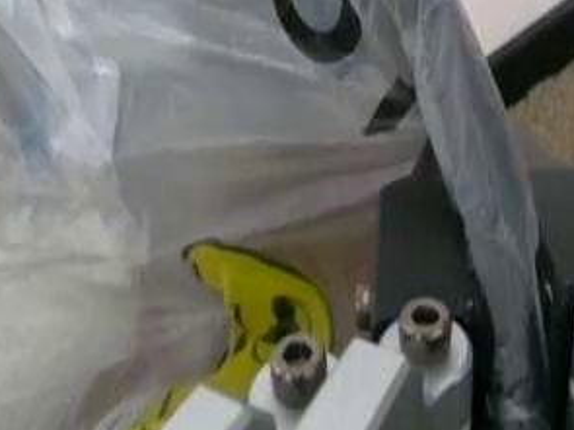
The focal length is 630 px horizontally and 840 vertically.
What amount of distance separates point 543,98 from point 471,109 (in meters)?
0.48

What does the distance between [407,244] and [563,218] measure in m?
0.03

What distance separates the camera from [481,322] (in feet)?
0.30

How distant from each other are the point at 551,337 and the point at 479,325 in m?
0.01

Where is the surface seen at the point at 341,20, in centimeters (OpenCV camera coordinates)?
(1.2, -3.0, 13.1)

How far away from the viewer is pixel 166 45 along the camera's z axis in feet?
0.52

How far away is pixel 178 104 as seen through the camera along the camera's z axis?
162 mm

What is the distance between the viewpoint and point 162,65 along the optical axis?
0.16m

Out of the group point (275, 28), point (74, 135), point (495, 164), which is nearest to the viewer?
point (495, 164)

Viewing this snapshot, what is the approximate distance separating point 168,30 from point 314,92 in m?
0.04

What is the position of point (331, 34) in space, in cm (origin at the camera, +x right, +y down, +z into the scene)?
(1.0, -2.9, 13.5)

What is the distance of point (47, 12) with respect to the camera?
0.17 m

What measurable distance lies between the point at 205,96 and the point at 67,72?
0.132 feet

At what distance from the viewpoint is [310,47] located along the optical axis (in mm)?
139

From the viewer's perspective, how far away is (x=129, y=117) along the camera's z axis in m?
0.17

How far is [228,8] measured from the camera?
14.6cm

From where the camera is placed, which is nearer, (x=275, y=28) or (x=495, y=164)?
(x=495, y=164)

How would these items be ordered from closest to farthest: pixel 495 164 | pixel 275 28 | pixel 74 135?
pixel 495 164, pixel 275 28, pixel 74 135

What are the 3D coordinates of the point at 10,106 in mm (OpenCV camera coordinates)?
(-74, -23, 187)

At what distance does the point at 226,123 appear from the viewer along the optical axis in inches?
6.16

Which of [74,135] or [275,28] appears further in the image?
[74,135]
